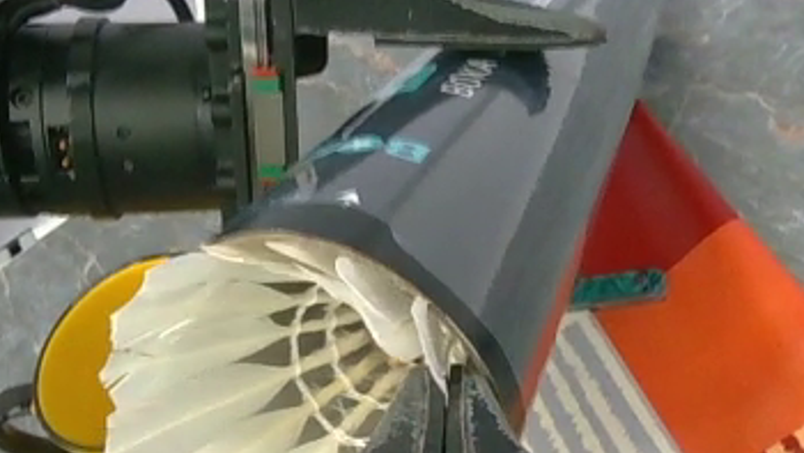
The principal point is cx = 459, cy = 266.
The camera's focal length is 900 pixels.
Input: Estimate the position of the white feathered shuttlecock with respect to the gripper's fingertips: three numbers x, y, z in mm, camera axes x forward, y right, z down.
Output: (22, -35, -5)
Input: Give the vector from the gripper fingertips to the dark cylindrical tube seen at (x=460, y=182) in mm, in the camera frame with x forward, y right, z down.
Output: (27, 2, -37)
